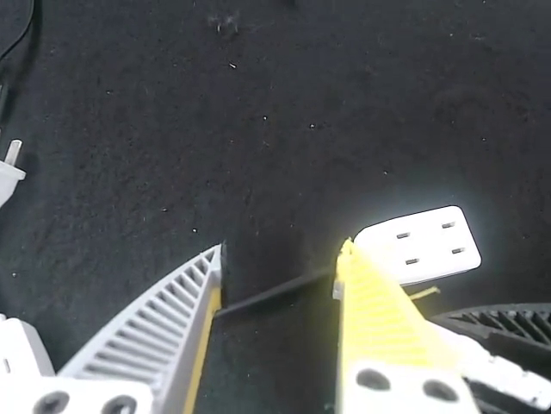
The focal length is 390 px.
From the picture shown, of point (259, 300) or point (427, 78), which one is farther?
point (427, 78)

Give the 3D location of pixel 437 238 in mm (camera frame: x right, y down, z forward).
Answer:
(76, 16, 174)

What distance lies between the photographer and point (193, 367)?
8.9 centimetres

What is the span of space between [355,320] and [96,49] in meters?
0.223

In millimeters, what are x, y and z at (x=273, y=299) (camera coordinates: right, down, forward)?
(3, 44, 177)

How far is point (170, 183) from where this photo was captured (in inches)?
7.83

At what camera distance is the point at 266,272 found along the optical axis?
18.2 cm

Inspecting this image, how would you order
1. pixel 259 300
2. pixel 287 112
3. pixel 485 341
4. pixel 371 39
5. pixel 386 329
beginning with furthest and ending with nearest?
1. pixel 371 39
2. pixel 287 112
3. pixel 259 300
4. pixel 485 341
5. pixel 386 329

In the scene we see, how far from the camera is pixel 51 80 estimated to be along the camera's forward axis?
0.734ft

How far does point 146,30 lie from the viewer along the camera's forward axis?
0.244 m

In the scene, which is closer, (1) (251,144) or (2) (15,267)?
(2) (15,267)

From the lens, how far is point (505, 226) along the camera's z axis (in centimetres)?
19.8

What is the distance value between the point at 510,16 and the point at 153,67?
0.236 m

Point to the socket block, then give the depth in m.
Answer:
(421,244), 0.173 m

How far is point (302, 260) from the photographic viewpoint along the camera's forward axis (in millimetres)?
185

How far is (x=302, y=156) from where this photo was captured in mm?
209

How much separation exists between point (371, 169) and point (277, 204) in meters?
0.055

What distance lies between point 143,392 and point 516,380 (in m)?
0.094
